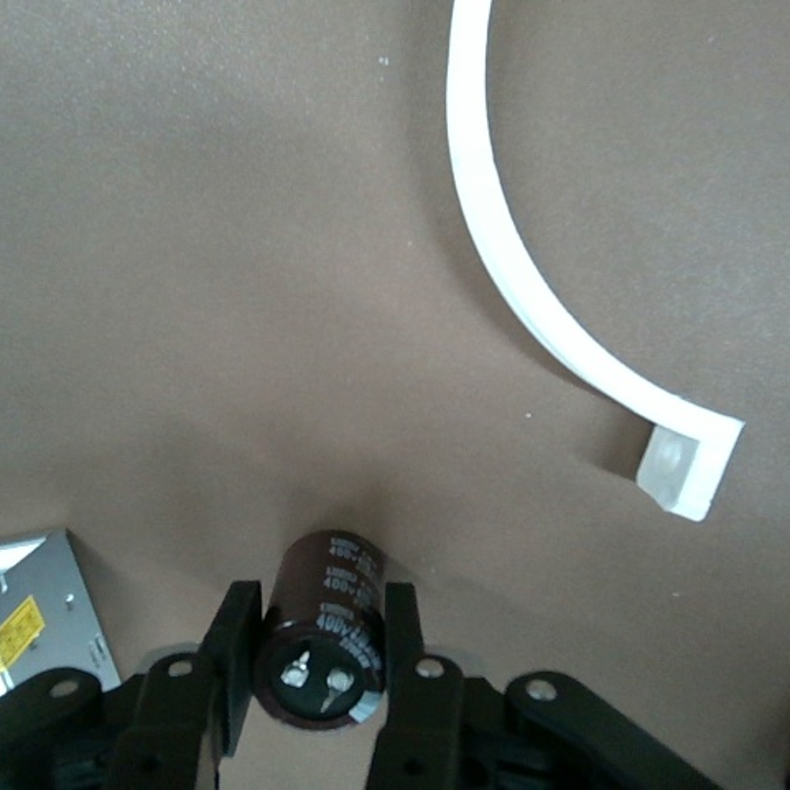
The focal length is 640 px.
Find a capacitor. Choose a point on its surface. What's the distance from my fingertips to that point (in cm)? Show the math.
Where the fingertips would meet: pixel (320, 643), depth ≈ 16.4 cm
Capacitor: pixel (323, 626), depth ≈ 13.4 cm
Forward = object depth - fingertip depth = 13.4 - 16.4 = -3.0 cm
Right of the fingertips ≈ 0.2 cm
Down from the fingertips ≈ -1.5 cm
Straight-line distance = √(forward² + right² + down²) = √((-3.0)² + 0.2² + (-1.5)²) = 3.4 cm
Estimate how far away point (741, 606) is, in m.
0.173
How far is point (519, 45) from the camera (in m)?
0.144
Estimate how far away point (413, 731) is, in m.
0.093
